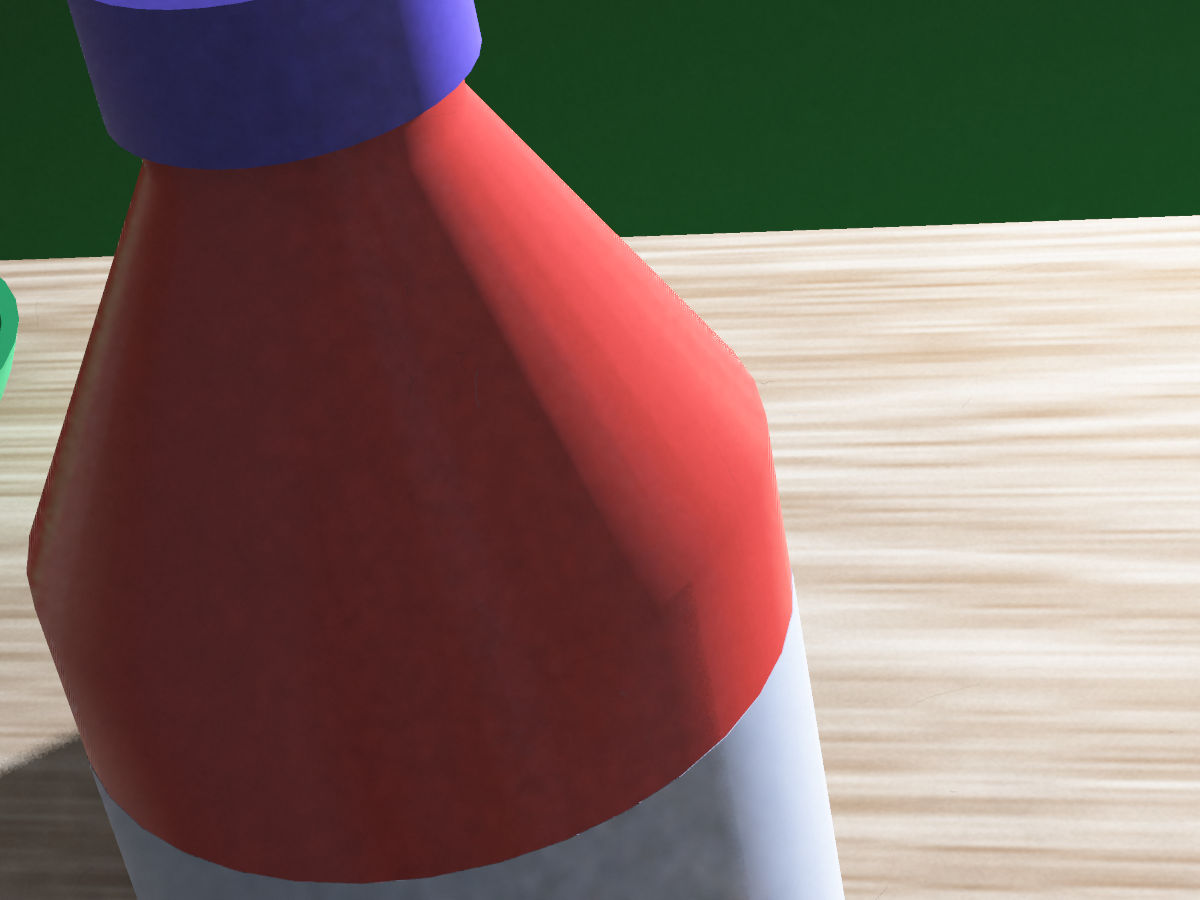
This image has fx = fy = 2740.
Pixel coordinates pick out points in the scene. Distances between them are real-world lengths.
Going straight from point column 631, row 66 to point column 689, row 565 covers 2.921m.
As the crow flies, point column 354, row 137 to point column 753, row 170 is 2.676m.
As far as I can tell, point column 631, row 66 is 3.103m from the camera.
From the lens, point column 753, row 170 is about 2.858m away.
The distance from the camera to point column 327, row 187 is 0.204m.
Point column 222, row 228 sits 0.207m from the camera.
